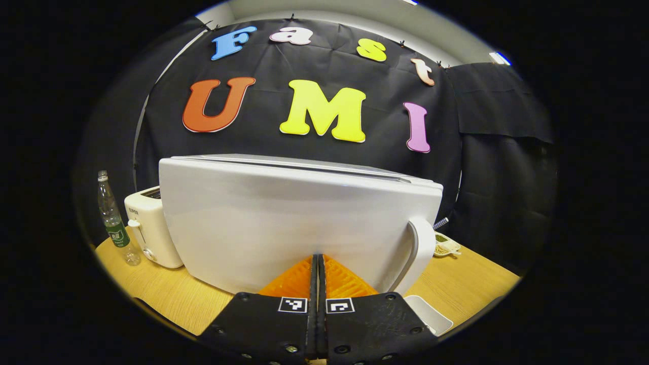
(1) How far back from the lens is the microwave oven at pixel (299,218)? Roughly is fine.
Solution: 13 cm
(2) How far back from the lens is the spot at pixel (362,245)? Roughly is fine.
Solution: 14 cm
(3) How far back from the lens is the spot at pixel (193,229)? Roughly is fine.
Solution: 13 cm
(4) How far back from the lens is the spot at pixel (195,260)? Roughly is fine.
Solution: 14 cm
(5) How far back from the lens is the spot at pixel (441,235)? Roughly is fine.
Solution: 45 cm
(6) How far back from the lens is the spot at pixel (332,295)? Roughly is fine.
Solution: 8 cm
